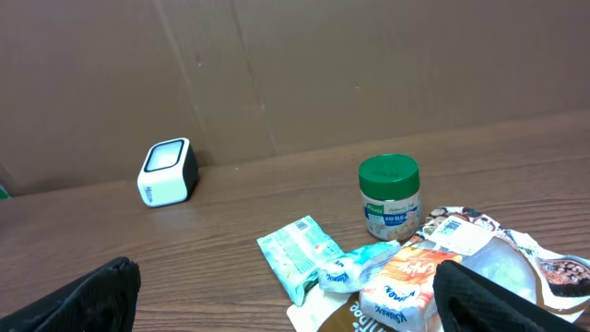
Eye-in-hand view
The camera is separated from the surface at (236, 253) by 39 cm.
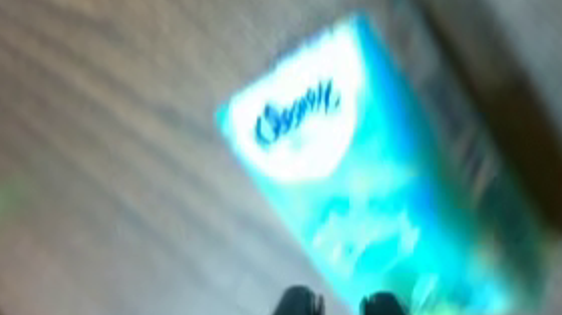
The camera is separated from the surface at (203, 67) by 19 cm.
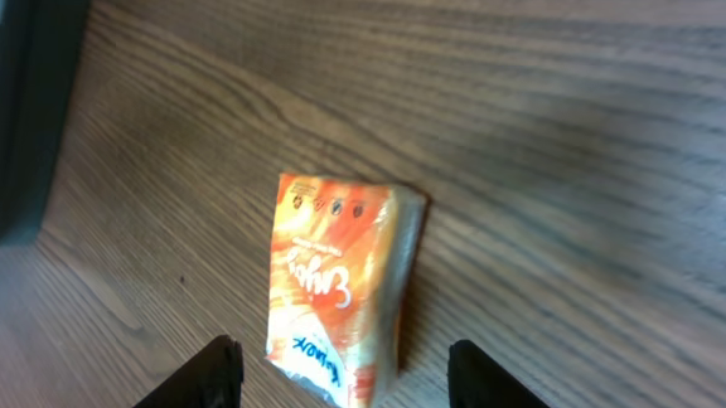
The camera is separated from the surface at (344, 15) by 17 cm.
